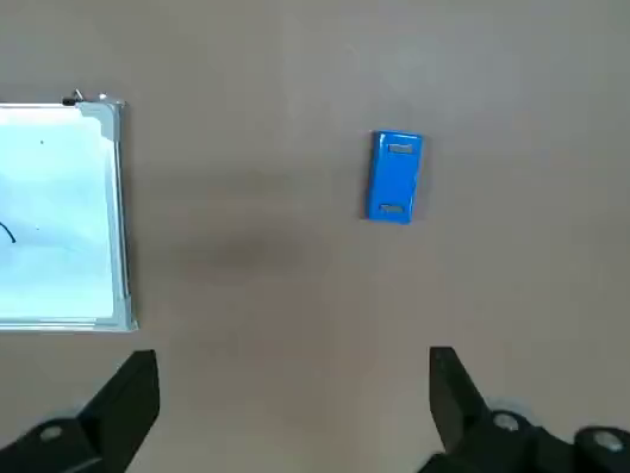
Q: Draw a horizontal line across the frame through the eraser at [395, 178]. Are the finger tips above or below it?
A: Below.
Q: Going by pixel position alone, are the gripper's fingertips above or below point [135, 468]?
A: Above.
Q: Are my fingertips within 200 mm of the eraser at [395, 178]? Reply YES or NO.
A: NO.
